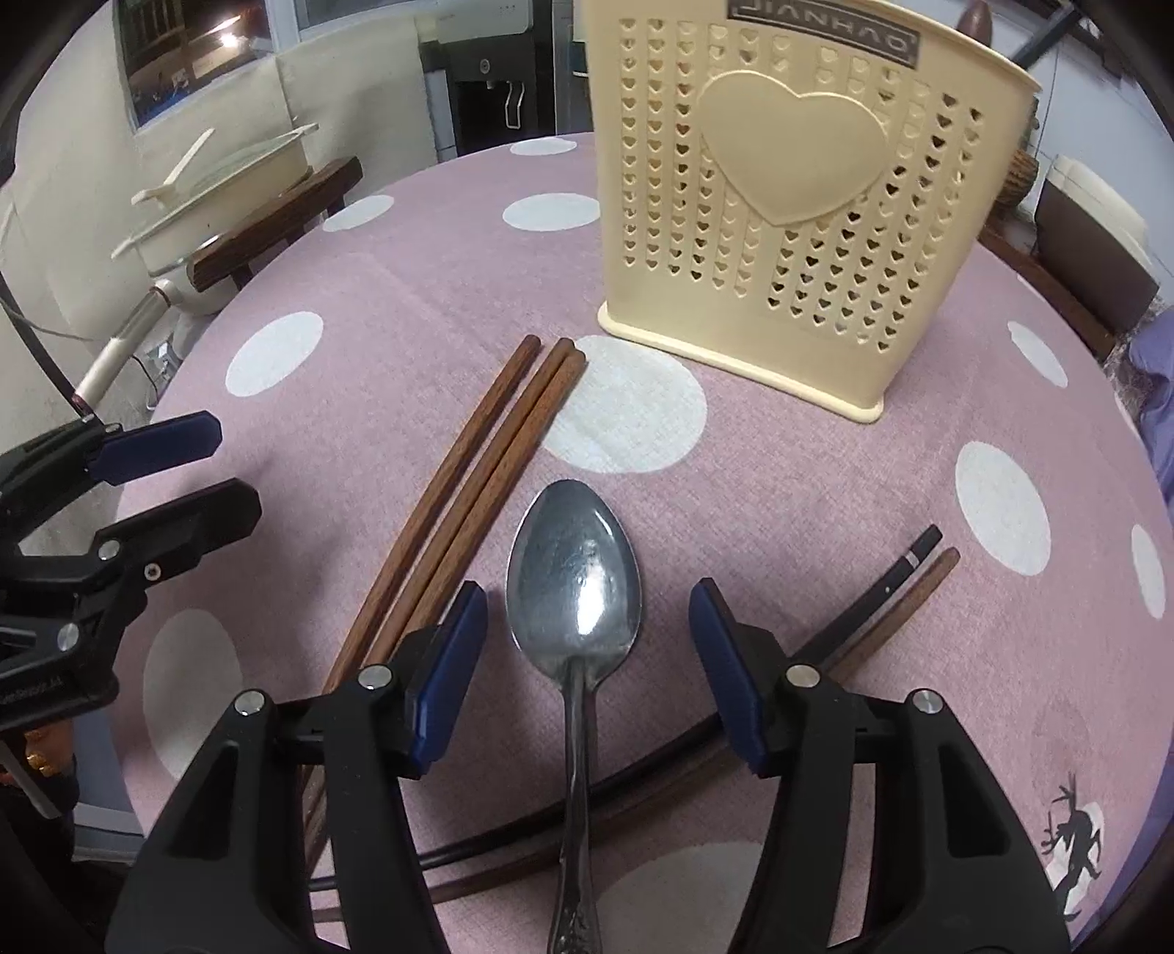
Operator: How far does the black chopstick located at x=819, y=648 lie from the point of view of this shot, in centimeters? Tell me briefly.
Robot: 11.0 cm from the camera.
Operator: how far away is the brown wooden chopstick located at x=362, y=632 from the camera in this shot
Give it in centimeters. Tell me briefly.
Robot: Roughly 11.8 cm from the viewpoint.
